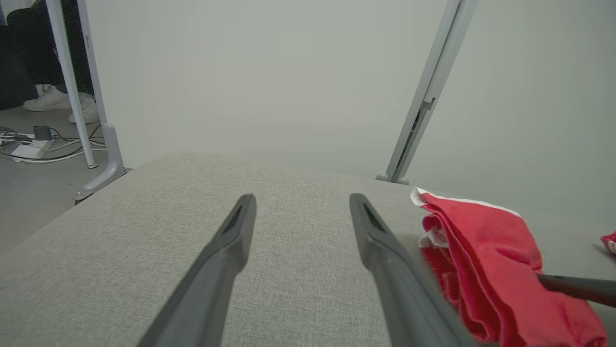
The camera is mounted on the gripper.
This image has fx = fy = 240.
Query: Work out which of the spot at pixel <309, 261> and the spot at pixel <93, 20> is closer to the camera.
Result: The spot at pixel <309, 261>.
Query: Which of the spot at pixel <476, 256> and the spot at pixel <170, 192> is the camera farther from?
Result: The spot at pixel <170, 192>.
Query: what depth is the spot at pixel <364, 280> at
Result: Approximately 23.2 cm.
Query: As seen in the photo, which lies farther from the camera: the spot at pixel <408, 63> or the spot at pixel <123, 240>?
Result: The spot at pixel <408, 63>.
Query: Could you work out the distance between the spot at pixel <476, 256> and the spot at pixel <309, 261>?
Result: Approximately 15.1 cm.
Query: The spot at pixel <93, 20> is how far from the spot at pixel <408, 63>?
Result: Approximately 98.6 cm.
